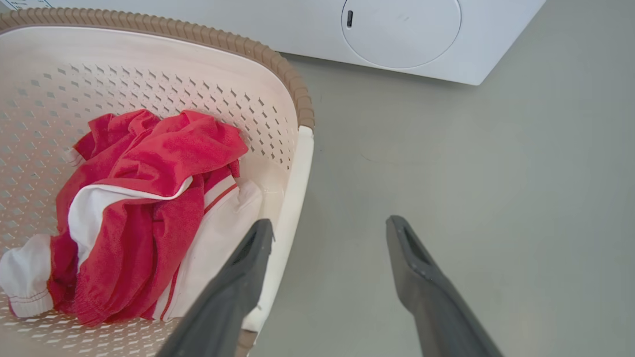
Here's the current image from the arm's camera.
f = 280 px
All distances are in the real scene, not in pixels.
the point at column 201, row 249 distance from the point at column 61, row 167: 7.3 in
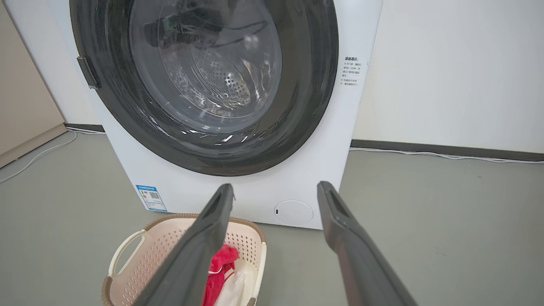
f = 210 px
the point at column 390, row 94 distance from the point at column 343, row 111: 22.2 in
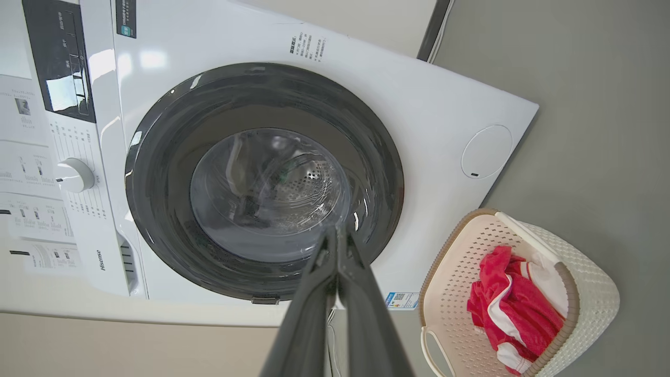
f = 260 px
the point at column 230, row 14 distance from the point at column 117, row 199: 13.8 in
